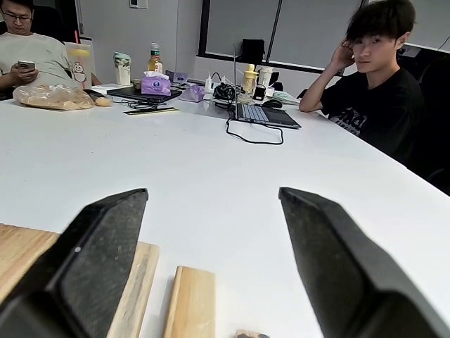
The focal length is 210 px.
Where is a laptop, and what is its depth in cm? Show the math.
Location: (130, 93)
Edges: (107, 92), (175, 97)
Apparent size = sqrt((175 - 107)^2 + (97 - 92)^2) = 68 px
Real size ≈ 24.4 cm
Distance from the camera = focal length * real size / apparent size = 210 * 24.4 / 68 = 75.4 cm
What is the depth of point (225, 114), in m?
0.739
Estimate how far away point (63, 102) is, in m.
0.553
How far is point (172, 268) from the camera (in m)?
0.188
